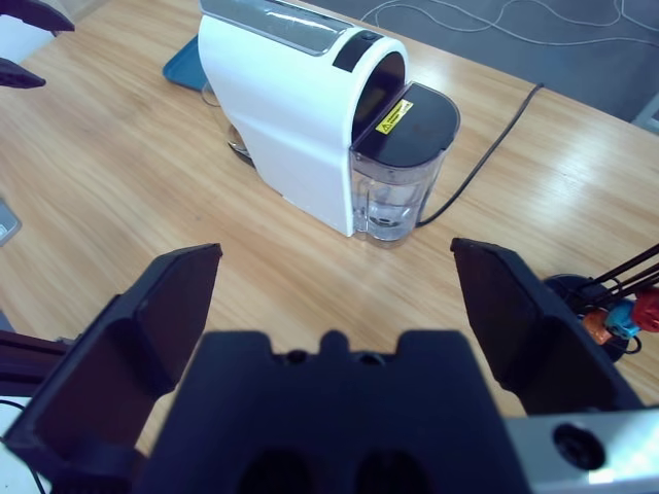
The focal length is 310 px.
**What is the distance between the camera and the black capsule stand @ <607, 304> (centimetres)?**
Approximately 27.6 centimetres.

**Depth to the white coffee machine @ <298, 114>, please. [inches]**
Around 11.1 inches.

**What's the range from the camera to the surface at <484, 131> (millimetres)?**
I'd estimate 480 millimetres.

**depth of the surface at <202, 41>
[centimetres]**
Roughly 30.0 centimetres from the viewpoint.

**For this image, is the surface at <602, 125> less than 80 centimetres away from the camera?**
Yes.

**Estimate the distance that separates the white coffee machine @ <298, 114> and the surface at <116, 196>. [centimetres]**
Around 37.8 centimetres.

